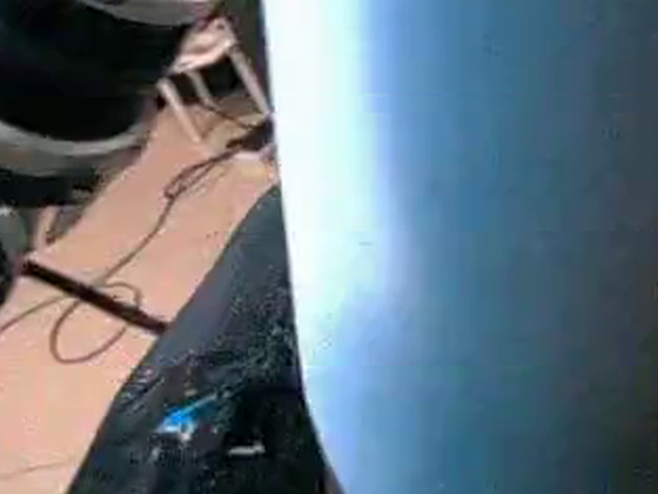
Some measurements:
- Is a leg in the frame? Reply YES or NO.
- YES
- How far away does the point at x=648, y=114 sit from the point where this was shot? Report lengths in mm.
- 45 millimeters
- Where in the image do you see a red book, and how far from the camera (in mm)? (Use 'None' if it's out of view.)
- None
